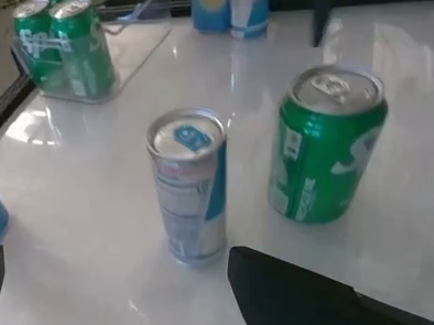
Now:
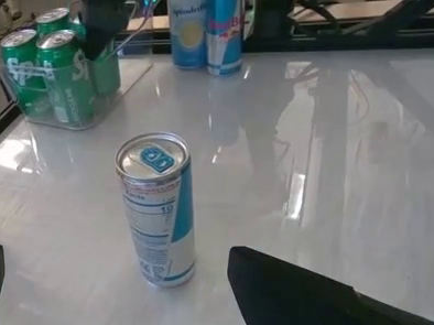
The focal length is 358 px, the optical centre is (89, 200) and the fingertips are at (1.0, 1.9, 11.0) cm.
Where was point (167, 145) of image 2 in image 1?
[202, 123]
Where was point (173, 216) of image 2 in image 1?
[207, 196]
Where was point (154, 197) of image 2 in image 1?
[189, 178]
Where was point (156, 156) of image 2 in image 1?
[191, 135]
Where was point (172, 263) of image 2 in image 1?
[203, 243]
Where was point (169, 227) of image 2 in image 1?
[202, 208]
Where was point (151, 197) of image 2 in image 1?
[185, 178]
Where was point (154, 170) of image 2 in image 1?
[188, 149]
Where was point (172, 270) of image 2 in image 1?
[203, 249]
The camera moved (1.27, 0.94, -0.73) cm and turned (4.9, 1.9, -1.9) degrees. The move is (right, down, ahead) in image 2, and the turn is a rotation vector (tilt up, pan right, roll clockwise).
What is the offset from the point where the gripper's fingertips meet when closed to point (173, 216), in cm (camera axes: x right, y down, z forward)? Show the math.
Same point in image 1: (207, 196)
Lens distortion: small
Without the rotation = (207, 196) rotated by (-4.9, -1.9, 1.9) degrees = (194, 230)
Shift in x = 194 - 173 = 21 px
Pixels from centre = 194 - 89 = 105 px
Depth = (focal length * move right - pixels from centre * move ahead) / shift = (358 * 1.27 - 105 * (-0.73)) / 21 = (454.66 - (-76.65)) / 21 = 531.31 / 21 = 25.3 cm
Right of the camera = (x - centre x) * depth / focal length = (173 - 89) * 25.3 / 358 = 5.9 cm
Down from the camera = (y - centre y) * depth / focal length = (216 - 200) * 25.3 / 358 = 1.1 cm
From the fingertips = (right, down, depth) - fingertips = (5.9, 1.1, 25.3) - (1.0, 1.9, 11.0) = (4.9, -0.8, 14.3) cm
Would closing now pinch that exact spot? no
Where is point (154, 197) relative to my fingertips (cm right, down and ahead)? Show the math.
Same point in image 1: (189, 178)
Lens distortion: small
Without the rotation = (189, 178) rotated by (-4.9, -1.9, 1.9) degrees = (176, 212)
Shift in x = 176 - 154 = 22 px
Pixels from centre = 176 - 89 = 87 px
Depth = (focal length * move right - pixels from centre * move ahead) / shift = (358 * 1.27 - 87 * (-0.73)) / 22 = (454.66 - (-63.51)) / 22 = 518.17 / 22 = 23.6 cm
Right of the camera = (x - centre x) * depth / focal length = (154 - 89) * 23.6 / 358 = 4.3 cm
Down from the camera = (y - centre y) * depth / focal length = (197 - 200) * 23.6 / 358 = -0.2 cm
From the fingertips = (right, down, depth) - fingertips = (4.3, -0.2, 23.6) - (1.0, 1.9, 11.0) = (3.3, -2.1, 12.6) cm
Would closing now pinch that exact spot? no
